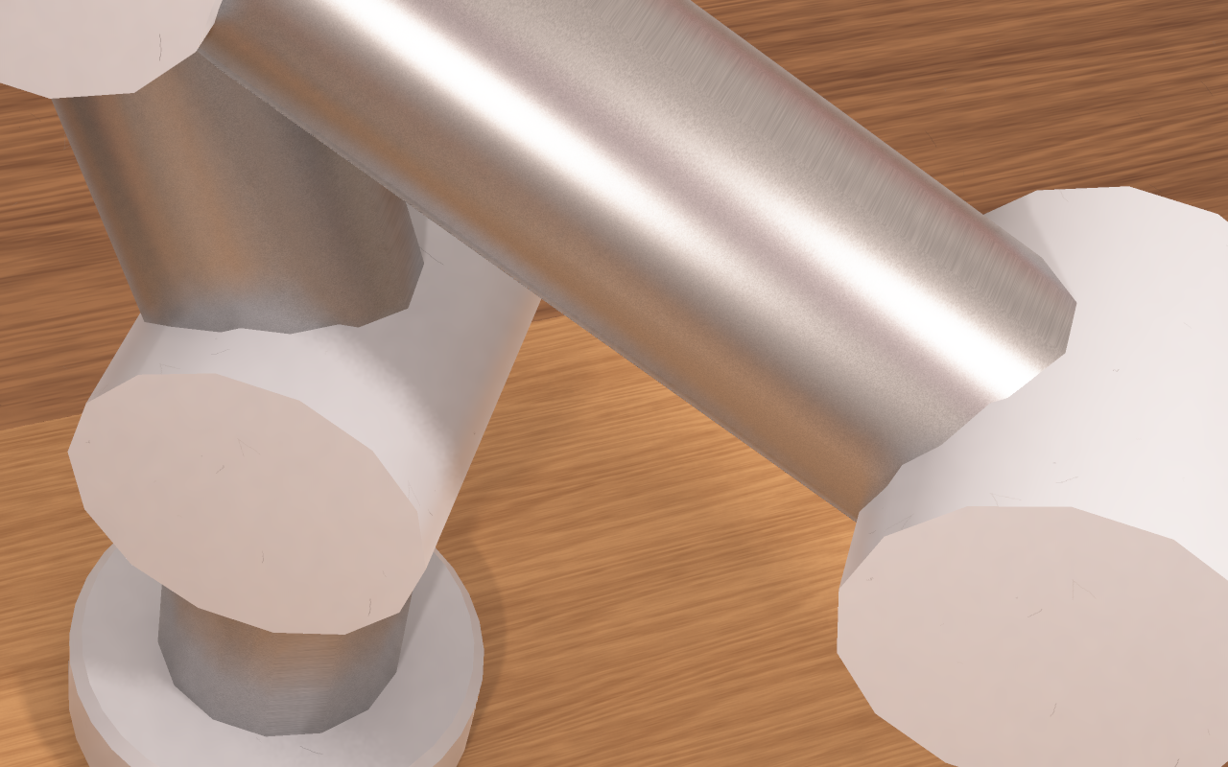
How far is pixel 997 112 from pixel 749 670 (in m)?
1.548

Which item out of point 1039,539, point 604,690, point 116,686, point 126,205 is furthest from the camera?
point 604,690

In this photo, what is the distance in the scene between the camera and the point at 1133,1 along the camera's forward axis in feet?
8.264

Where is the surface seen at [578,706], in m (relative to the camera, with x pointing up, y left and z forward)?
(-0.116, 0.013, 0.861)

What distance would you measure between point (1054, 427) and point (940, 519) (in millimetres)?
36

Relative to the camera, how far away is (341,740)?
792 millimetres

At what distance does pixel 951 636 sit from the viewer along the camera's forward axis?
1.909 ft

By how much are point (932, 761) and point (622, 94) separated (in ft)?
1.281

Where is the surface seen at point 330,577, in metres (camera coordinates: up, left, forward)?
(-0.056, 0.082, 0.689)

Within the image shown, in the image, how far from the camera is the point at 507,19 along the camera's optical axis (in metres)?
0.559

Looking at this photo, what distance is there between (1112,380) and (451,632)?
0.325 meters

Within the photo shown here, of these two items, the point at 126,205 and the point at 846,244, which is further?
the point at 126,205

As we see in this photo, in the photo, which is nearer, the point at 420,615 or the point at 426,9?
the point at 426,9

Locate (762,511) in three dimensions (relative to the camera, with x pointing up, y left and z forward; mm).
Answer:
(-50, -58, 939)

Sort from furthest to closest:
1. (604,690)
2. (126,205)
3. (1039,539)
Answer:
1. (604,690)
2. (126,205)
3. (1039,539)

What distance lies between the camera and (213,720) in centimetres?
78.8

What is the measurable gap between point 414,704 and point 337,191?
0.232m

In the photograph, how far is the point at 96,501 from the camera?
0.693 m

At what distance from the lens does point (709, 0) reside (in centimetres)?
238.8

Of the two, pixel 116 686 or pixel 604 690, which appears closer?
pixel 116 686

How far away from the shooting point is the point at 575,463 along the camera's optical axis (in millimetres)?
938

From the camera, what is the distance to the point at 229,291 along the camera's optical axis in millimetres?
644

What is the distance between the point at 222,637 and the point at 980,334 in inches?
11.54
